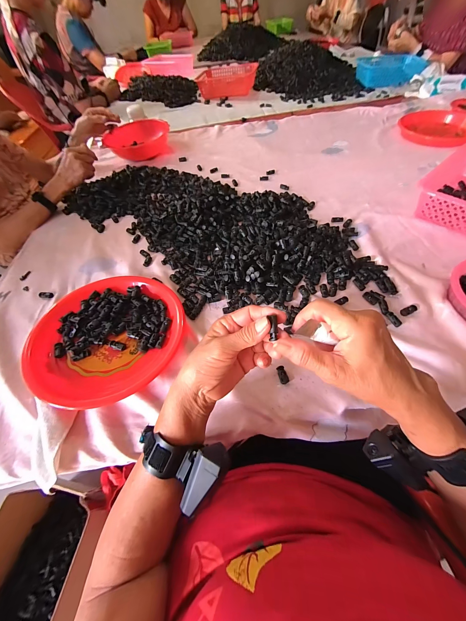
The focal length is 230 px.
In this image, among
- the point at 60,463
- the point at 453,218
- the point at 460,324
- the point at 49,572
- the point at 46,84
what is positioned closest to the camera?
the point at 60,463

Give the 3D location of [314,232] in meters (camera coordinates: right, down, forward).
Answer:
(0.184, -0.176, 0.513)

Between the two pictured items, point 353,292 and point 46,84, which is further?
point 46,84

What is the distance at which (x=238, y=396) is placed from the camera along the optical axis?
344mm

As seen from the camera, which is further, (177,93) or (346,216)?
(177,93)

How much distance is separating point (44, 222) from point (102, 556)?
2.484 ft

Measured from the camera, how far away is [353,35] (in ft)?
5.215

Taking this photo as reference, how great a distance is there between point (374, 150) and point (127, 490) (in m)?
1.028

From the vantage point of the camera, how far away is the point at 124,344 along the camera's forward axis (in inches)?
15.72

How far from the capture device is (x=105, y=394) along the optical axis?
36.0 centimetres

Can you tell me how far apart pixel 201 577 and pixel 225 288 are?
37.6 cm

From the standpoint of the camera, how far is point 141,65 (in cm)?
129.6

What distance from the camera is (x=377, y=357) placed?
20.2cm

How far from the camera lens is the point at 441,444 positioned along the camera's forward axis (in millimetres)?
207

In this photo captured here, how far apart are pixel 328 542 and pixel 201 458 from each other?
0.142 m

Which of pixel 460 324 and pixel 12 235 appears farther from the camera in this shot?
pixel 12 235

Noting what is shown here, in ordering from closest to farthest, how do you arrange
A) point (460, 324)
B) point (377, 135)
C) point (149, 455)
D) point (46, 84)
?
point (149, 455) < point (460, 324) < point (377, 135) < point (46, 84)

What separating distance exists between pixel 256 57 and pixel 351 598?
222.5 cm

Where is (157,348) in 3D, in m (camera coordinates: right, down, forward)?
(-0.132, 0.067, 0.398)

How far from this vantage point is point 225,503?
27.0 cm

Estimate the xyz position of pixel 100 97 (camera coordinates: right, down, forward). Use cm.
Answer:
(-62.9, -101.1, 108.7)

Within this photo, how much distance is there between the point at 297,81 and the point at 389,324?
1264 mm

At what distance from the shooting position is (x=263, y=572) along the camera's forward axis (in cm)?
18.2
